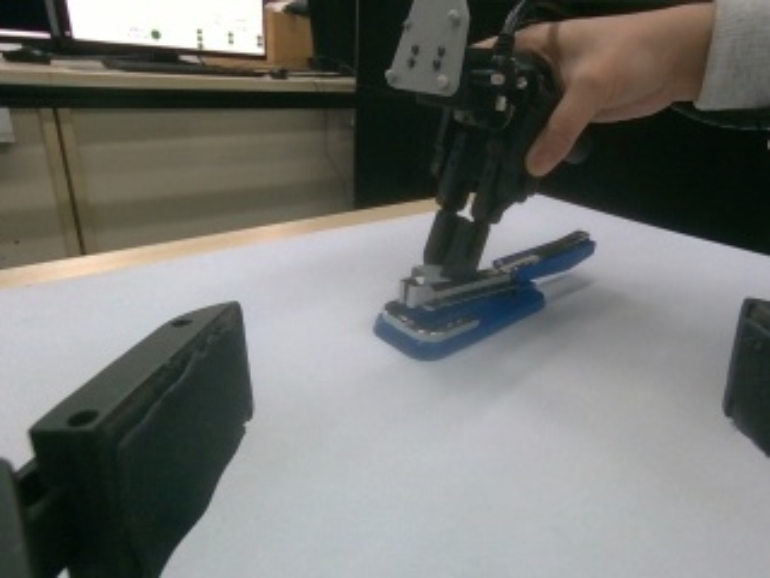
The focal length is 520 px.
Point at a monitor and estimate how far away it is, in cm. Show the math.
Position in the image: (160, 25)
Edge pixels: (54, 27), (261, 27)
Span in pixels = 261 − 54 = 207 px
Real span ≈ 48.4 cm
Distance = focal length × real span / span in pixels = 520 × 48.4 / 207 = 121.6 cm
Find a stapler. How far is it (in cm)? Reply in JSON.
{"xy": [468, 309], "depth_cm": 35.3}
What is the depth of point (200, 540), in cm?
19.3
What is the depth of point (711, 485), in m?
0.247
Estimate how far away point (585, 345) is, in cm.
36.0
